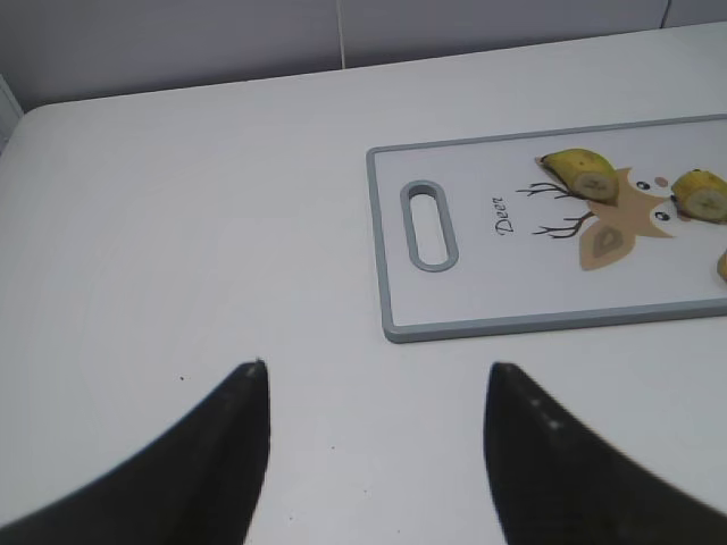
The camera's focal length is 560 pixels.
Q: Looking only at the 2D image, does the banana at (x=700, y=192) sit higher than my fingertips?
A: yes
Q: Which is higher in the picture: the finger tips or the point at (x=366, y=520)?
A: the finger tips
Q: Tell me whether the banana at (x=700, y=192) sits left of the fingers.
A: no
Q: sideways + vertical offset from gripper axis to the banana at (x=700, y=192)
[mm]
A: right by 262, down by 37
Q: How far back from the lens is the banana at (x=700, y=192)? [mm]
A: 450
